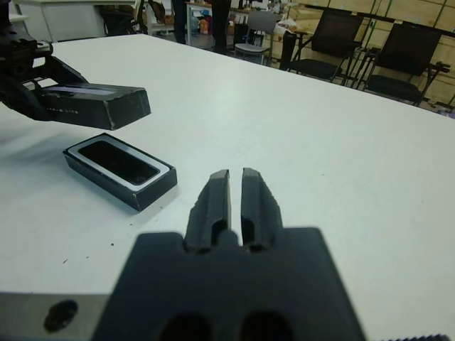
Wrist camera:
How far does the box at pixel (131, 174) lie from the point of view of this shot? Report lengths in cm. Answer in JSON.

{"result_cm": 19.0}

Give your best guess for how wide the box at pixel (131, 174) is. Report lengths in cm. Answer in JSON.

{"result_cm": 5.1}

